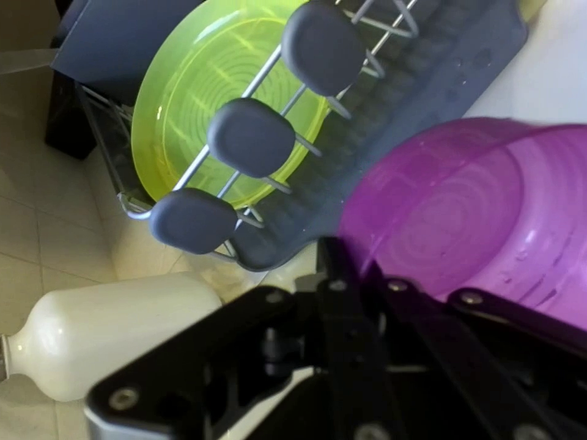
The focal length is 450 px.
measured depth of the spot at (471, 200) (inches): 7.6
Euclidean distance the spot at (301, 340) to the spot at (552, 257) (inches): 4.9
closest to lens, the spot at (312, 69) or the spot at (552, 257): spot at (552, 257)
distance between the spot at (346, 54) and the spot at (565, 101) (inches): 8.5
